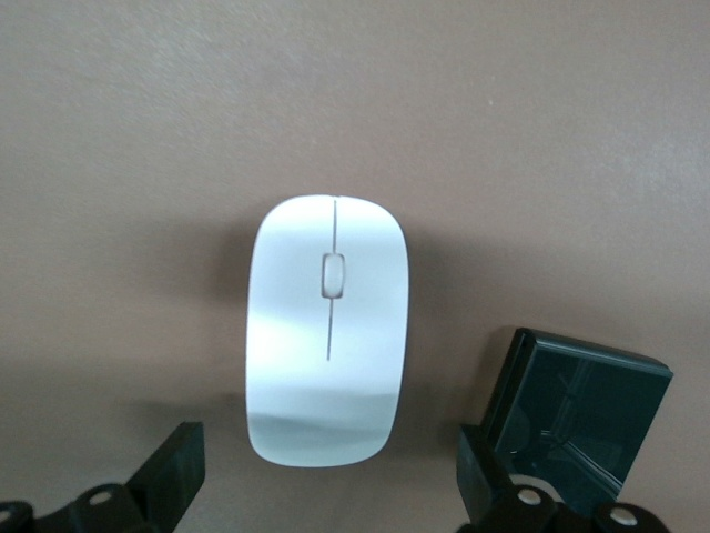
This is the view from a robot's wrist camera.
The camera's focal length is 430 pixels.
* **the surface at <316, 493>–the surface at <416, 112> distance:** 0.173m.
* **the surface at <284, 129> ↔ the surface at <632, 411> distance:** 0.194m.
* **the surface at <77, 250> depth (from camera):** 0.159m.
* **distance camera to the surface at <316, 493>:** 0.200m.
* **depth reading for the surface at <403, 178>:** 0.169m.
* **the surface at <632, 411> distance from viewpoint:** 0.193m.
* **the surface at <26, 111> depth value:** 0.147m.
